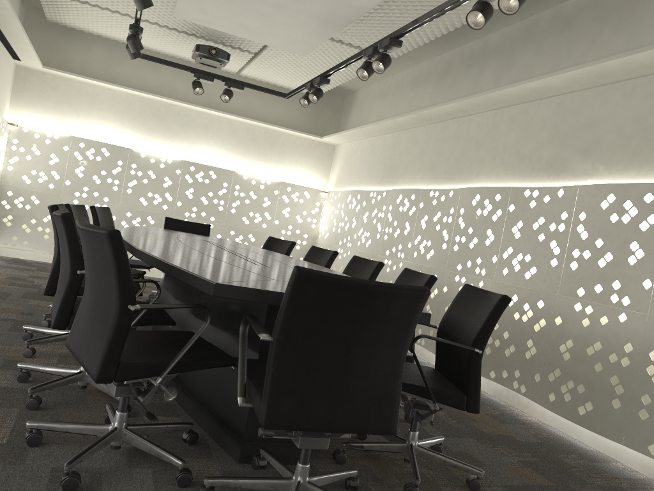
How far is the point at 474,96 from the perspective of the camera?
13.4ft

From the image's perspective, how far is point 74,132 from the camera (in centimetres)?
623

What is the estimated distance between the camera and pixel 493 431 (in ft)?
9.73

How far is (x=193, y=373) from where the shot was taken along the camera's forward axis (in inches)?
95.1

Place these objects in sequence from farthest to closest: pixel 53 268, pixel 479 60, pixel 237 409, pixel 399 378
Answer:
pixel 479 60 > pixel 53 268 > pixel 237 409 > pixel 399 378

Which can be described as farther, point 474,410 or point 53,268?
point 53,268

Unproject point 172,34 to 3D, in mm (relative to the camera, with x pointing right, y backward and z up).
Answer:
(-1496, -5471, 2039)

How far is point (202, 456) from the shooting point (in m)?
2.01

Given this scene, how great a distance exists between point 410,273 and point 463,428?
844 millimetres

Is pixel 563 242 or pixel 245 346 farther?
pixel 563 242

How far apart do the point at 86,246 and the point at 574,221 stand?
8.78 feet

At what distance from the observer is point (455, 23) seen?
13.3 ft

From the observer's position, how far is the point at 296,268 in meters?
1.48

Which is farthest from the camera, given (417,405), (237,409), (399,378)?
(417,405)

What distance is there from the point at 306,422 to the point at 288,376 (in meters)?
0.14

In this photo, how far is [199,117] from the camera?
669cm

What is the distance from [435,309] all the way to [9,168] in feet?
15.4

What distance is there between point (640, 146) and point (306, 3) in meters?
2.02

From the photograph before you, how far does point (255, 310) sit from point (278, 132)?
17.3 feet

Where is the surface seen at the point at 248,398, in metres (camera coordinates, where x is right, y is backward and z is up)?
(-0.28, -2.01, -0.54)

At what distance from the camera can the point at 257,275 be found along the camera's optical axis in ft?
6.92

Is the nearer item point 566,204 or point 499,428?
point 499,428

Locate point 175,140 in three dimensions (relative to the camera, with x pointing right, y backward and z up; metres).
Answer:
(-1.77, -6.62, 1.22)
